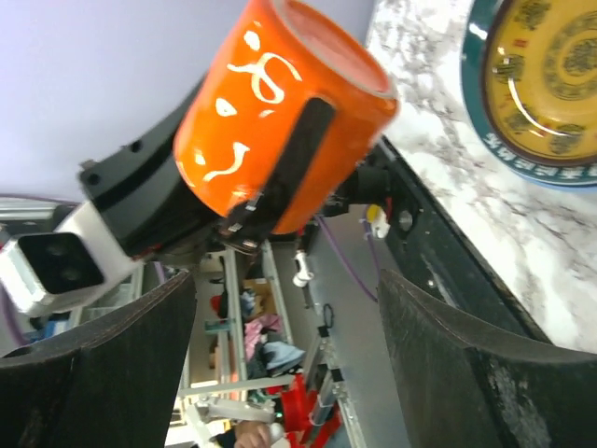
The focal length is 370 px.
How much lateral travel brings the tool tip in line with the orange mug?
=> 0.4 cm right.
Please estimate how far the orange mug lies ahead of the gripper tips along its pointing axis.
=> 4.6 cm.
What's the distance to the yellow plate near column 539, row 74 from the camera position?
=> 27.5 cm.
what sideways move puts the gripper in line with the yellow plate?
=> 18.9 cm right.
